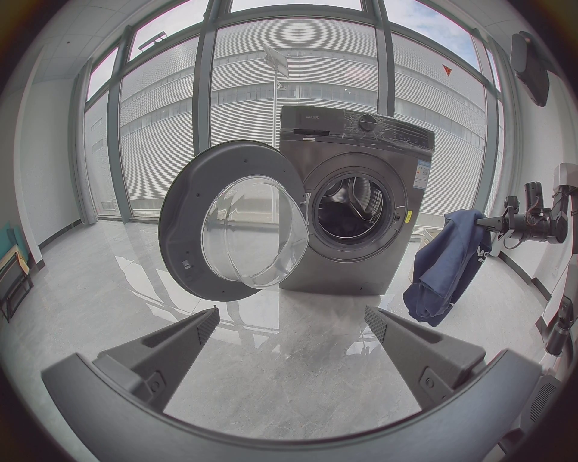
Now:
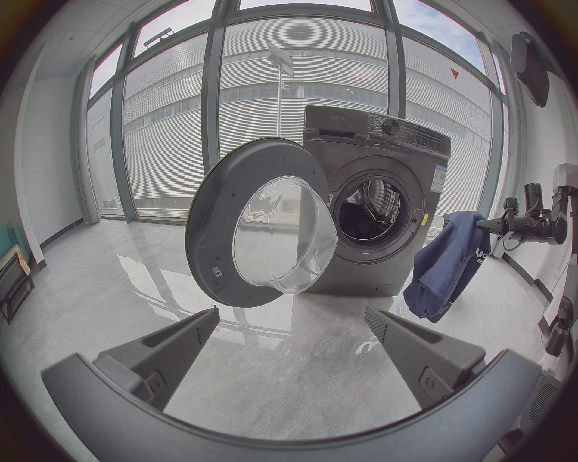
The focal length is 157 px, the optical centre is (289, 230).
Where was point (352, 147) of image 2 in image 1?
[328, 145]
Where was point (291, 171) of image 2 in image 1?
[258, 171]
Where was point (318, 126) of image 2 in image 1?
[293, 125]
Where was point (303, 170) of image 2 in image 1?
[272, 169]
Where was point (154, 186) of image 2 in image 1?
[152, 187]
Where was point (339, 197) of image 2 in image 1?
[317, 195]
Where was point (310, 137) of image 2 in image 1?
[286, 137]
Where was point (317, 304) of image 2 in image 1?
[301, 302]
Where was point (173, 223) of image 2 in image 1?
hidden
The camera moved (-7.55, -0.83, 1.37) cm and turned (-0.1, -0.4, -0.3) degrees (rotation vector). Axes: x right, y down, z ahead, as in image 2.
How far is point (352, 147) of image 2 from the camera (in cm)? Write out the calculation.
Same point in image 1: (328, 145)
Lens distortion: too large to triangulate
Depth by eye ≈ 46.4 cm
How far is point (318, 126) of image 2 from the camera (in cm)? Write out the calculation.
Same point in image 1: (293, 125)
Lens distortion: too large to triangulate
Depth by eye ≈ 44.4 cm
